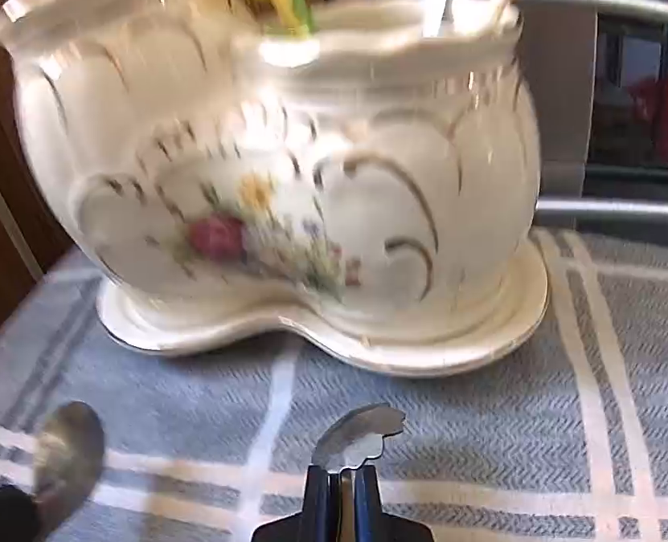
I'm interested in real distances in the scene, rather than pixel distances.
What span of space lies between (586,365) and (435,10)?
136 millimetres

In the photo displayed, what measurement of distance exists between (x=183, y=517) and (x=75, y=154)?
119 mm

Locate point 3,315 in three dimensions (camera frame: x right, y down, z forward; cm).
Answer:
(-41.1, 3.6, 51.7)

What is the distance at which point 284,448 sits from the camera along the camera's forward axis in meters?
0.157

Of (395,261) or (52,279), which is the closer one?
(395,261)

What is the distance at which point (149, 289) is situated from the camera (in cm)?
16.8

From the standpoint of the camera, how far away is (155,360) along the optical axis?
201 mm

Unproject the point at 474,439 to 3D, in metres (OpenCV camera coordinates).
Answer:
(0.046, 0.054, 0.149)

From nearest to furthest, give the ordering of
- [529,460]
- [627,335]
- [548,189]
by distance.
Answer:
[529,460] < [627,335] < [548,189]

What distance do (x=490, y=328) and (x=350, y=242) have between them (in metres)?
0.059

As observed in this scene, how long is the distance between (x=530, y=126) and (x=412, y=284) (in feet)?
0.189

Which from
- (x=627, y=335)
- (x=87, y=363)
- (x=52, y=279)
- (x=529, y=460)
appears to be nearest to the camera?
(x=529, y=460)

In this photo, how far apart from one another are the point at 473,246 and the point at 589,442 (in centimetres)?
7.8

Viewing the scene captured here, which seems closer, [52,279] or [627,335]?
[627,335]

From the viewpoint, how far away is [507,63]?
116 mm

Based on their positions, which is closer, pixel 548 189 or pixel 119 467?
pixel 119 467

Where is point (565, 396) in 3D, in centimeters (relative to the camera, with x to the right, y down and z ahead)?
(8.1, 4.1, 15.6)

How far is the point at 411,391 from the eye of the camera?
168mm

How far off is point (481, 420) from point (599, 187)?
422 millimetres

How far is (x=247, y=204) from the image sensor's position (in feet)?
0.455

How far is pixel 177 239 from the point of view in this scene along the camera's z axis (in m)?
0.149

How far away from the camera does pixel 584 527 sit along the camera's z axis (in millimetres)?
117

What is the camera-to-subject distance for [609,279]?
19.8cm
